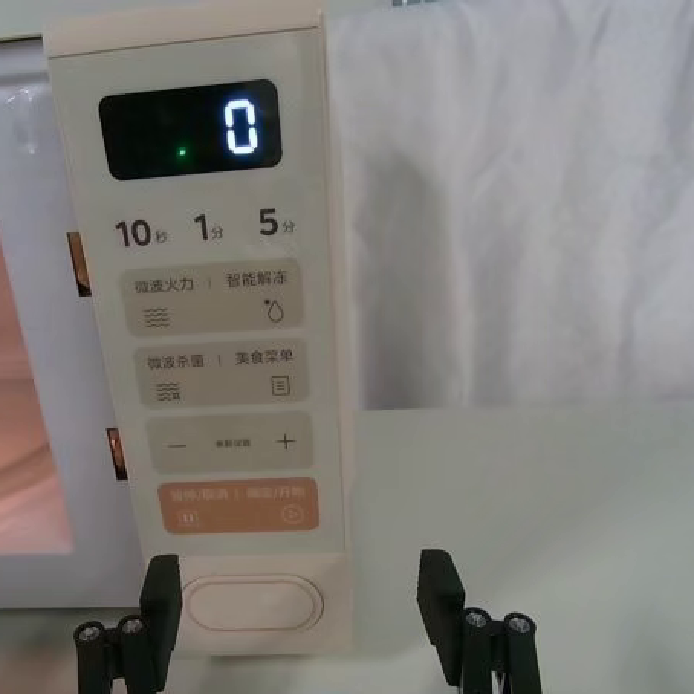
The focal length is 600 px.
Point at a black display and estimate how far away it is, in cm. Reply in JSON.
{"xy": [208, 129], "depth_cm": 17.5}
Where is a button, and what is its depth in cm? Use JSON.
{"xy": [274, 603], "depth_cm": 23.9}
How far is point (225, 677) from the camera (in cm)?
25.9
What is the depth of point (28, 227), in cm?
19.1
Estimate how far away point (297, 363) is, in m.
0.201
